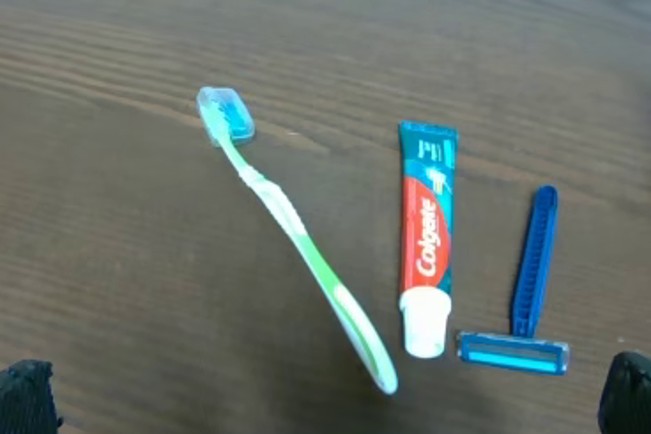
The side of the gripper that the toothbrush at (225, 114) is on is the left.
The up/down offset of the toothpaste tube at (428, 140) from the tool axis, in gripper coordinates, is 46 mm down.
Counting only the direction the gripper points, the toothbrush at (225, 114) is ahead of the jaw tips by 232 mm.
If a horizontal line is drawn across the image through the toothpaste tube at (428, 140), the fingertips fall below it.
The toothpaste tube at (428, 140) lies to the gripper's right.
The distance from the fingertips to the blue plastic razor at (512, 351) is 173 mm.
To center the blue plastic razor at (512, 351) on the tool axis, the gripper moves 83 mm to the right and 97 mm down.
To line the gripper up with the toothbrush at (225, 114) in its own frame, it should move 50 mm to the left and 32 mm down.
